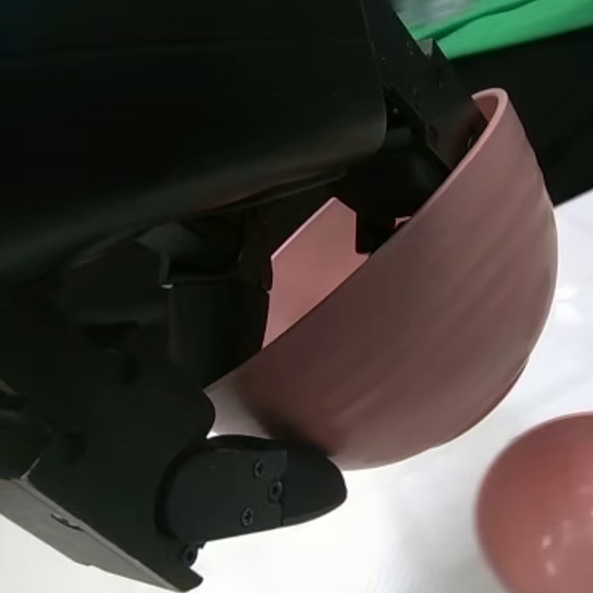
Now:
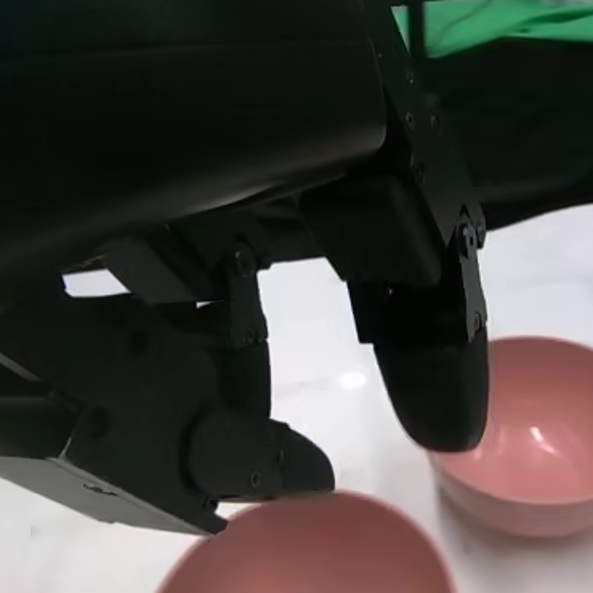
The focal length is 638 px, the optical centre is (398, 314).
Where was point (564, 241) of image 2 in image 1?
hidden
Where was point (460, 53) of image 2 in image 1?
hidden
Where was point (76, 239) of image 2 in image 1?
on the gripper
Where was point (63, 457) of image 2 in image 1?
on the gripper
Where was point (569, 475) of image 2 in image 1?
out of view
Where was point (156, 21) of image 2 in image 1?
on the gripper
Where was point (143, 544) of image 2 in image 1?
out of view
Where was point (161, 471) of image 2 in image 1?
on the gripper
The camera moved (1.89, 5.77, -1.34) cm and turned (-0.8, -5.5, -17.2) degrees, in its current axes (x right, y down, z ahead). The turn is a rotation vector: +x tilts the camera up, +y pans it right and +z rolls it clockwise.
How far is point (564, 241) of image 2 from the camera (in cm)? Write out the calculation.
Match in image 1: hidden, so can't triangulate
Depth ≈ 56.7 cm
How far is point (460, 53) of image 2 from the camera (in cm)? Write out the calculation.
Match in image 1: hidden, so can't triangulate
Depth ≈ 85.8 cm
